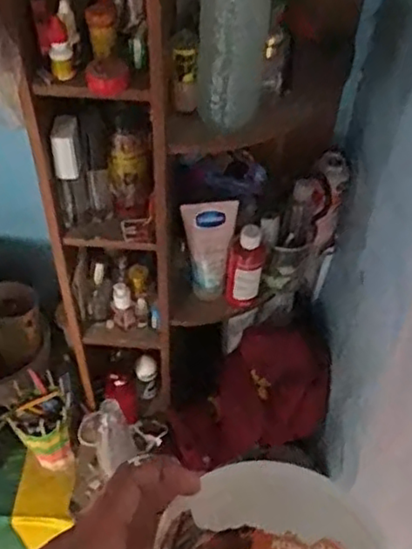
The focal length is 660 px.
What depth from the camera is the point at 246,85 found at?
0.69 meters

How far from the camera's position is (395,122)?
30.11 inches

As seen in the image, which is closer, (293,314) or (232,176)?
(232,176)

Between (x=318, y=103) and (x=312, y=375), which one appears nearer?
(x=318, y=103)

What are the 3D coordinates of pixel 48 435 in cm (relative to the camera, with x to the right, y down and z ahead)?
(-25.4, 25.9, 104.4)

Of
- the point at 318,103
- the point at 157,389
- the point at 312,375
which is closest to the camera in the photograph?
the point at 318,103

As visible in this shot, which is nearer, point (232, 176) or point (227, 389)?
point (232, 176)

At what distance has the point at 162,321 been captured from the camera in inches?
38.45

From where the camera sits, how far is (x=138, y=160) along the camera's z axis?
791mm

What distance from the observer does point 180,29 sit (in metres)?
0.70

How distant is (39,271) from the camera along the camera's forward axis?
116.8 centimetres

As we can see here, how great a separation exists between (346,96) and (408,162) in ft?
0.80

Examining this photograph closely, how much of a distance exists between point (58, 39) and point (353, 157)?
1.537ft

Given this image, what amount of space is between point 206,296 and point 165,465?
60.0 centimetres

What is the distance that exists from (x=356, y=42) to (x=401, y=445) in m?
0.51

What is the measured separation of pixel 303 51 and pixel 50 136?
331 mm

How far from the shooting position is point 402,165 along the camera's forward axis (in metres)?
0.71

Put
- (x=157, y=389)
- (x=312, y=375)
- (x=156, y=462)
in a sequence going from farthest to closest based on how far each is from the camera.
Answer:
(x=157, y=389), (x=312, y=375), (x=156, y=462)

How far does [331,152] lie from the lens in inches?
37.45

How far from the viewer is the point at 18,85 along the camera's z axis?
2.058 ft

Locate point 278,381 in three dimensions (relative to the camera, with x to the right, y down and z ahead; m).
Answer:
(0.117, 0.175, 1.074)

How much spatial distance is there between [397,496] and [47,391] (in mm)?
630

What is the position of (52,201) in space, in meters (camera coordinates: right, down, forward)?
(-0.183, -0.087, 0.781)
